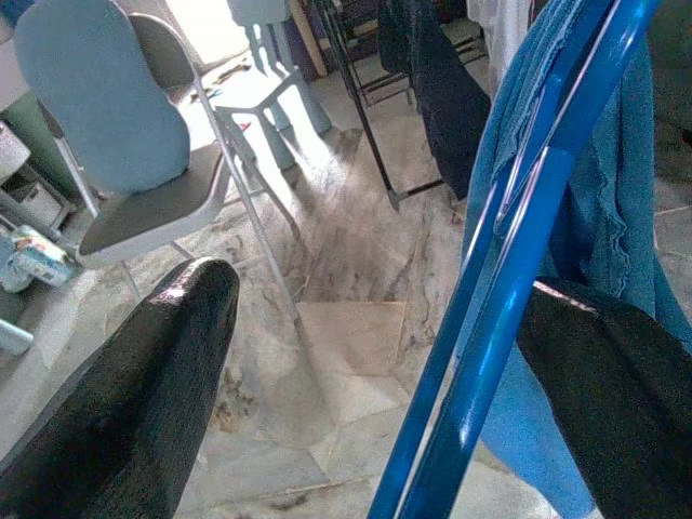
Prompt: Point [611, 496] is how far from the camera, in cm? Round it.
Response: Roughly 7cm from the viewpoint.

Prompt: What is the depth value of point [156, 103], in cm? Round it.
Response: It's about 102cm away.

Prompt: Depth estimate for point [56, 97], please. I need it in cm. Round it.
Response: It's about 102cm away.

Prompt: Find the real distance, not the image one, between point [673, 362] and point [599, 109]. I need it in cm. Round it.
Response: approx 5cm

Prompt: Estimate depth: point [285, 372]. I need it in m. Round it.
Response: Looks like 1.07m.

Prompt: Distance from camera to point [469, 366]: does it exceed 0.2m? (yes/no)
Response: No.

